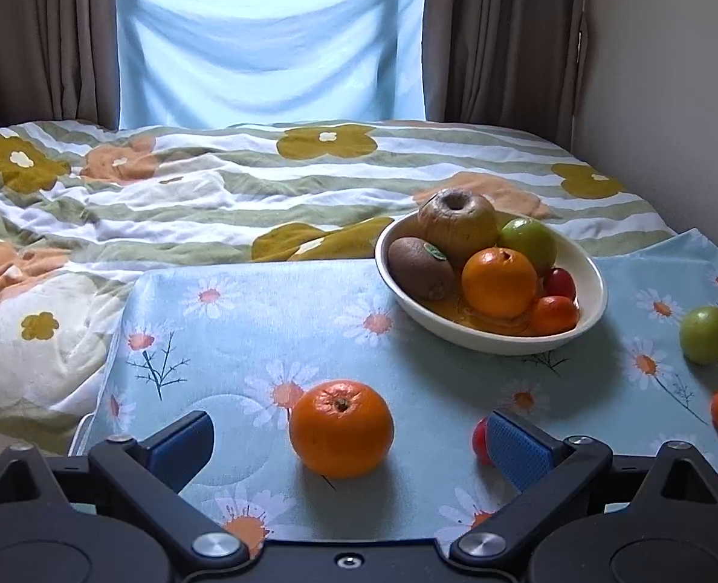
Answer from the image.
(1) What's the distance from my viewpoint to the spot at pixel (630, 412)?
Solution: approximately 274 millimetres
(2) How far does the camera sit from the spot at pixel (650, 278)?
Solution: approximately 412 millimetres
(3) What distance separates the spot at pixel (495, 144) from the camera?
Solution: approximately 1194 millimetres
(4) The spot at pixel (611, 499) closer than the spot at pixel (229, 89)? Answer yes or no.
Solution: yes
(5) I need to know: is the spot at pixel (147, 486) nearer the camera than the spot at pixel (319, 92) is? Answer yes or no.
Solution: yes
(6) Find the real distance, not the image one, between the spot at pixel (319, 92) and the spot at pixel (650, 278).
Solution: approximately 1382 millimetres
(7) Determine the distance from the spot at pixel (611, 499) to the spot at pixel (630, 412).
Solution: approximately 238 millimetres
